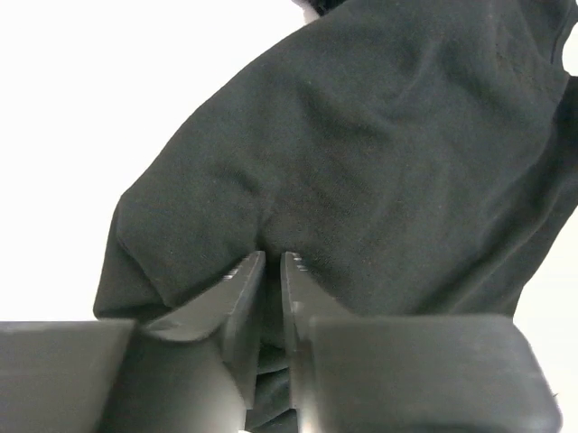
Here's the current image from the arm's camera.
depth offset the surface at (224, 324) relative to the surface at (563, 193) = -16 cm
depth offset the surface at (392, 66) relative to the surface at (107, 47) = 3 cm
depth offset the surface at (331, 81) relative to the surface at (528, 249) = -8 cm
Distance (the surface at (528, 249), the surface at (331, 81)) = 18 cm
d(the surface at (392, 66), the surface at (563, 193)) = 16 cm
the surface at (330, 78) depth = 15 cm
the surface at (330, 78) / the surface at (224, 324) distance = 12 cm
